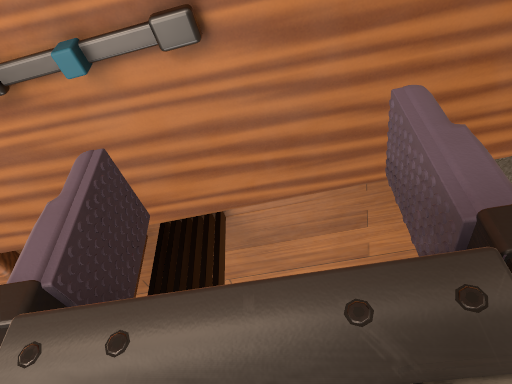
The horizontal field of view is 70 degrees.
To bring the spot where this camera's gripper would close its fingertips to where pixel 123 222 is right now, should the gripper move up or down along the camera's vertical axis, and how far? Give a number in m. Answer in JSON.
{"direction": "down", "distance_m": 0.022}

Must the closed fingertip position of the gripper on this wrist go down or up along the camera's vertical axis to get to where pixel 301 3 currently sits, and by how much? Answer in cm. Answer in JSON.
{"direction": "up", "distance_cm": 11.3}

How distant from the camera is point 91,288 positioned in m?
0.102

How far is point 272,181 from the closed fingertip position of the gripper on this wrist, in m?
0.227

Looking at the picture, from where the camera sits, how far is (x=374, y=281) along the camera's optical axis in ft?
0.208

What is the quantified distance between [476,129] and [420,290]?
317 millimetres

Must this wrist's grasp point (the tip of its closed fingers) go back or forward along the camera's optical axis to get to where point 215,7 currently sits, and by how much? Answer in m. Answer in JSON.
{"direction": "forward", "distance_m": 0.107}

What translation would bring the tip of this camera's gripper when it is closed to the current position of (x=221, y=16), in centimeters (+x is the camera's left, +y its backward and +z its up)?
(2.2, -11.1, 10.6)

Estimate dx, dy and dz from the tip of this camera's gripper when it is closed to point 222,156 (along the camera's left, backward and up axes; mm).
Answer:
(29, -200, 21)

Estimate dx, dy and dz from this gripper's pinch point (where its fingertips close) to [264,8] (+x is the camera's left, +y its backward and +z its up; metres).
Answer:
(-0.007, -0.109, 0.110)

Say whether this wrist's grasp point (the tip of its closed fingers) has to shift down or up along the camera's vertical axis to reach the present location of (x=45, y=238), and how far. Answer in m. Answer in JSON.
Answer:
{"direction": "down", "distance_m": 0.024}

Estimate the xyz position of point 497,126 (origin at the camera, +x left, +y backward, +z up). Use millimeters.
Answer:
(-212, -319, 57)

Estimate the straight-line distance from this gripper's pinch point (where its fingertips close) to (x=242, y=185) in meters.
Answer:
0.229

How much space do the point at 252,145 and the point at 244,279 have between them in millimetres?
1766

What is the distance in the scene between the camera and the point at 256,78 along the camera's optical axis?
0.276 meters

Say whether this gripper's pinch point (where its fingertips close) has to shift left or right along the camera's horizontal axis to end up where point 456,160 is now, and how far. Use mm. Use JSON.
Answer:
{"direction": "right", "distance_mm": 48}

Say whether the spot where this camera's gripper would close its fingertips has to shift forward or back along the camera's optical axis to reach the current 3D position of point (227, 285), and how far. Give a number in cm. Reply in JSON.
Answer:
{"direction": "back", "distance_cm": 6.1}

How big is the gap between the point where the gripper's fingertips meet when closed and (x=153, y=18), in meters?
0.155

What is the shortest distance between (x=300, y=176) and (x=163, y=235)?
1.263m

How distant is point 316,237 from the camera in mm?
1751
